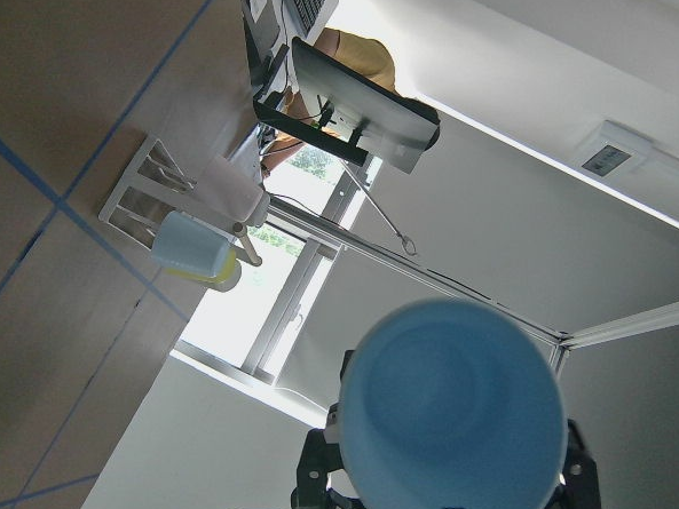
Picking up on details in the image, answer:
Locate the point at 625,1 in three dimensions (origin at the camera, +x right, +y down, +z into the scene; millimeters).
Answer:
(1182, -1045, 2171)

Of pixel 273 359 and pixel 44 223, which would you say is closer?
pixel 44 223

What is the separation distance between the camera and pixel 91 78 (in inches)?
21.76

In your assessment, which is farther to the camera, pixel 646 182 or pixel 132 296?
pixel 646 182

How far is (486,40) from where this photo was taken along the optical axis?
230.0 centimetres

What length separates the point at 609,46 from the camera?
6.983 ft

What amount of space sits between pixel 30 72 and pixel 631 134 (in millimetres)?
2527

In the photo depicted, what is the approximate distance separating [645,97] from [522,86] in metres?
0.513

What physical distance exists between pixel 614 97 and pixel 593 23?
325mm

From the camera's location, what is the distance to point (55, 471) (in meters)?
0.973

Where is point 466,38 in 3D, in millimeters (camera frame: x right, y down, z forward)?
(561, -955, 2339)

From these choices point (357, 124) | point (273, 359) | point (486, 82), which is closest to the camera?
point (357, 124)

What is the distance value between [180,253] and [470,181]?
2.360 m

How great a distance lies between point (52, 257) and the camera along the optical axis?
0.640 metres

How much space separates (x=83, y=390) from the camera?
922mm

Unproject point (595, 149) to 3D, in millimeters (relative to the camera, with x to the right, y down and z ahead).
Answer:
(1203, -495, 2483)

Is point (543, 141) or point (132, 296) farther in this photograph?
point (543, 141)

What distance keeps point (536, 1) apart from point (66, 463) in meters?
2.248

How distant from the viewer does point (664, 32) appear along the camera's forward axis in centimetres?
215.7

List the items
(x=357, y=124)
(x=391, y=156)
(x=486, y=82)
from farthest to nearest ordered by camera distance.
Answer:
(x=486, y=82)
(x=391, y=156)
(x=357, y=124)

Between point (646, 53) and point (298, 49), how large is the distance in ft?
5.870

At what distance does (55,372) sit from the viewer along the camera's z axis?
791mm

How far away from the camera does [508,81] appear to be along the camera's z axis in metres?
2.462
